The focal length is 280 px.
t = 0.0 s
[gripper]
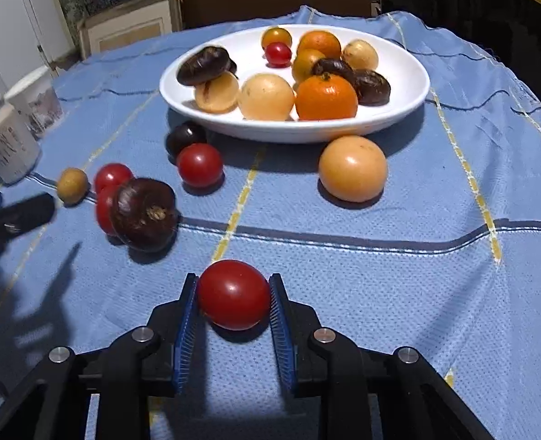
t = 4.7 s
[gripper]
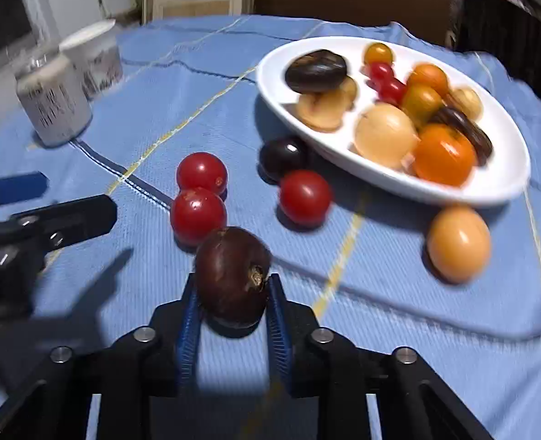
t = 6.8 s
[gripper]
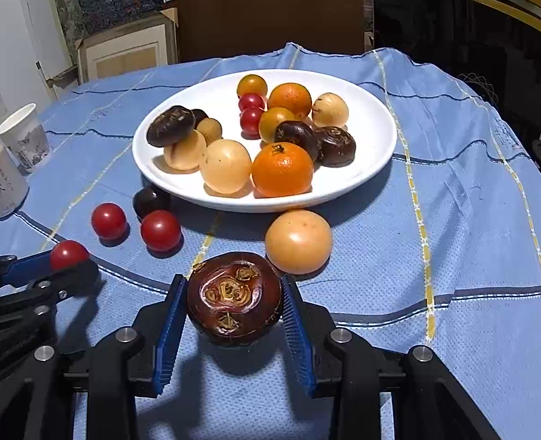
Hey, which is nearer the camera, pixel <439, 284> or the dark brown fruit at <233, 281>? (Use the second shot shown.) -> The closer one is the dark brown fruit at <233, 281>.
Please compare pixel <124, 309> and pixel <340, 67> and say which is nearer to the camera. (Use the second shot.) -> Pixel <124, 309> is in front.
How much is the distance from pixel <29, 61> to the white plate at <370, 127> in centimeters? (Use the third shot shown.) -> Roughly 159.0 centimetres in a straight line.
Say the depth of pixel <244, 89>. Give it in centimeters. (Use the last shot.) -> Roughly 30.8 centimetres.
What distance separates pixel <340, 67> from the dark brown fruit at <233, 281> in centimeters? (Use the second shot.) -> Looks like 14.8 centimetres.
